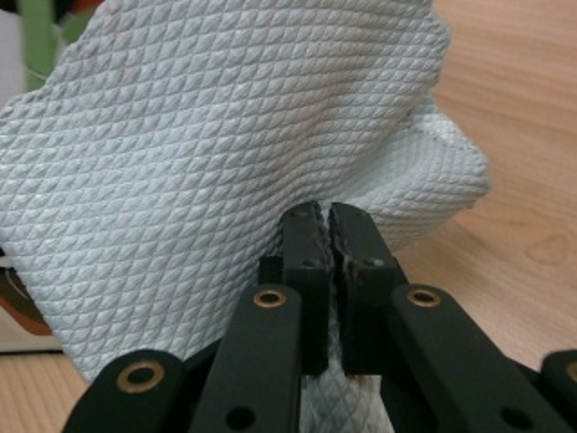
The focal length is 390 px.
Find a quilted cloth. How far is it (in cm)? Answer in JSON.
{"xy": [220, 110], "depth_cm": 8.1}
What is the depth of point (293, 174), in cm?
9.9
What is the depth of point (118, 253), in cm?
8.3
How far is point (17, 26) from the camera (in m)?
0.093
